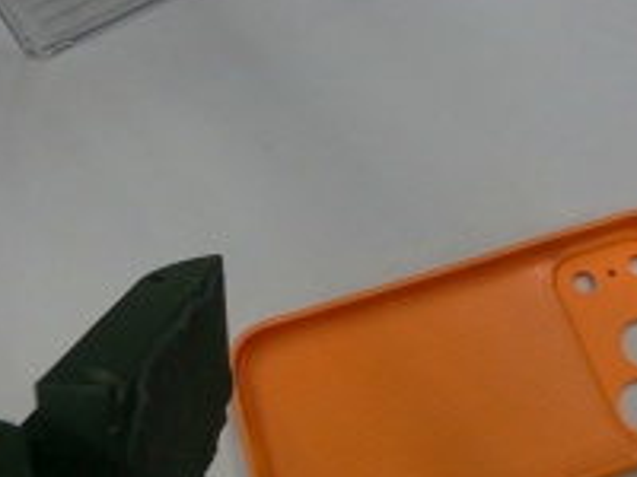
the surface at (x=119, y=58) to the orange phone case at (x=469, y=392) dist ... 7.3 in
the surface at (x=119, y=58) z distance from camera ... 11.1 in
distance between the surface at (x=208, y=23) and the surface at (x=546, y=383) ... 7.6 in
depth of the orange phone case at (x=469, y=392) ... 8.2 in
